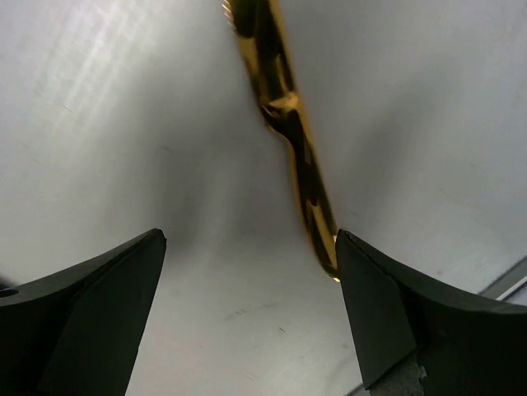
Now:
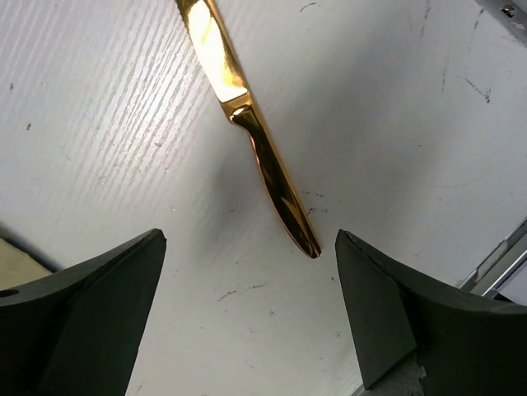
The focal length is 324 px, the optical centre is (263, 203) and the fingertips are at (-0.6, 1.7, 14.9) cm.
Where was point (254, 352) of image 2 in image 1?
[256, 366]
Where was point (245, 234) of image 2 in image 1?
[265, 255]
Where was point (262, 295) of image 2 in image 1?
[273, 314]
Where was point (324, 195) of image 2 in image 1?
[358, 214]
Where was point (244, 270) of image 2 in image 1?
[256, 289]
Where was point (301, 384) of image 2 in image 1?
[299, 390]
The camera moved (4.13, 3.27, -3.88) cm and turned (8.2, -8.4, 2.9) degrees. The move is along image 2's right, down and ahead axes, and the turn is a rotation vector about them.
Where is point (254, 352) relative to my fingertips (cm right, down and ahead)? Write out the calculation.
In image 1: (256, 366)
Lens distortion: small
Without the rotation = (256, 366) rotated by (-8.2, 8.4, -2.9) degrees = (316, 430)
Parallax in y = 430 - 352 = 78 px
Pixels from centre = 430 - 203 = 227 px
Depth = (focal length * move down - pixels from centre * move ahead) / parallax = (324 * 3.27 - 227 * (-3.88)) / 78 = (1059.48 - (-880.76)) / 78 = 1940.24 / 78 = 24.9 cm
Right of the camera ~ -0.8 cm
Down from the camera ~ 11.6 cm
Offset = (right, down, depth) - fingertips = (-0.8, 11.6, 24.9) - (-0.6, 1.7, 14.9) = (-0.2, 9.9, 10.0) cm
Would closing now pinch that exact spot? no
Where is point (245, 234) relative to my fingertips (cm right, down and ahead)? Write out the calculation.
In image 1: (265, 255)
Lens distortion: small
Without the rotation = (265, 255) rotated by (-8.2, 8.4, -2.9) degrees = (318, 304)
Parallax in x = 318 - 245 = 73 px
Pixels from centre = 318 - 263 = 55 px
Depth = (focal length * move right - pixels from centre * move ahead) / parallax = (324 * 4.13 - 55 * (-3.88)) / 73 = (1338.12 - (-213.4)) / 73 = 1551.52 / 73 = 21.3 cm
Right of the camera = (x - centre x) * depth / focal length = (245 - 263) * 21.3 / 324 = -1.2 cm
Down from the camera = (y - centre y) * depth / focal length = (234 - 203) * 21.3 / 324 = 2.0 cm
Offset = (right, down, depth) - fingertips = (-1.2, 2.0, 21.3) - (-0.6, 1.7, 14.9) = (-0.6, 0.3, 6.4) cm
Would closing now pinch that exact spot? no
